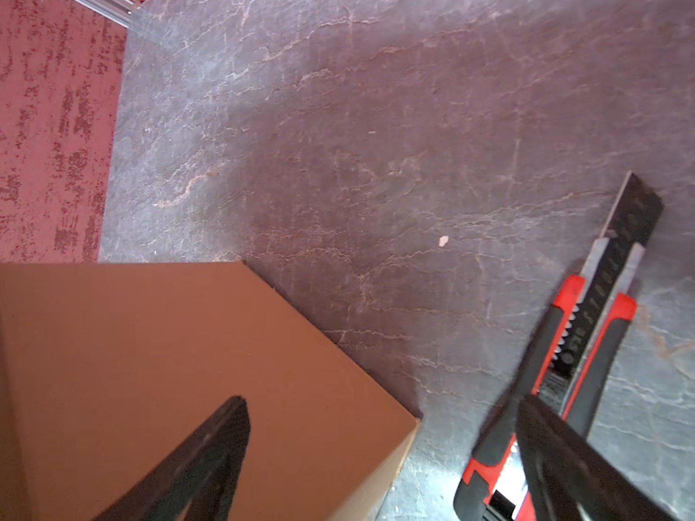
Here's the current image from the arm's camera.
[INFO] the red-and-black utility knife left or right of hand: right
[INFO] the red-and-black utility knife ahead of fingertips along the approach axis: 4 cm
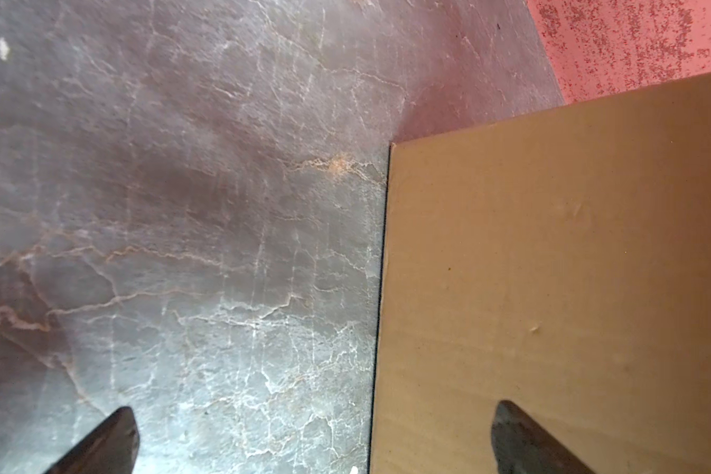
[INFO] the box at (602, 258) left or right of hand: right
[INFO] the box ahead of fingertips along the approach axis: 6 cm
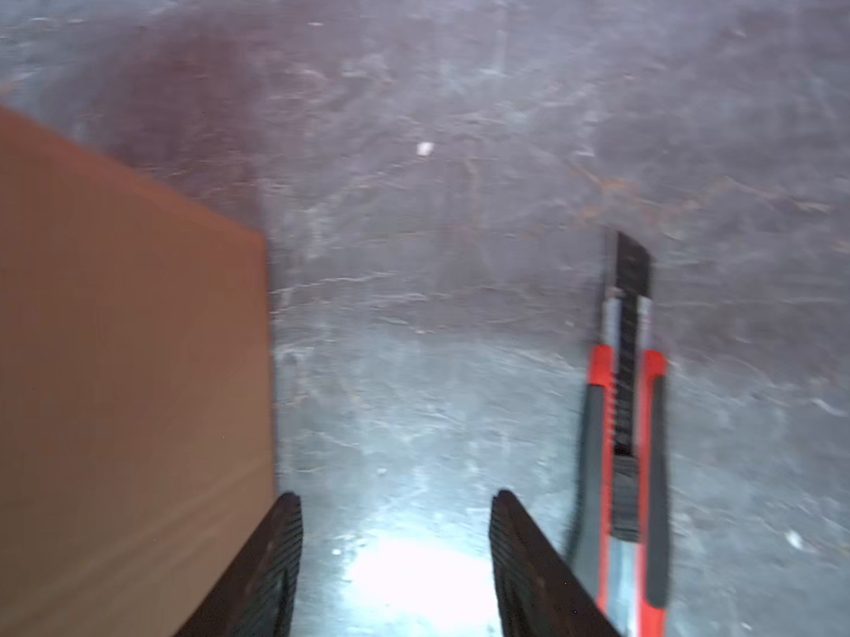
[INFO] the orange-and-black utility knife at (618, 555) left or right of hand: right
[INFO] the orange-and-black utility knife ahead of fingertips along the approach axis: 4 cm
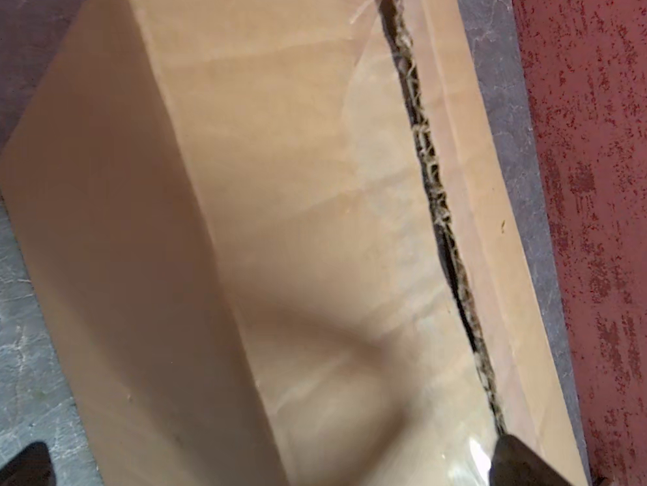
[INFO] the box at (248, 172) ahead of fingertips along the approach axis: 2 cm
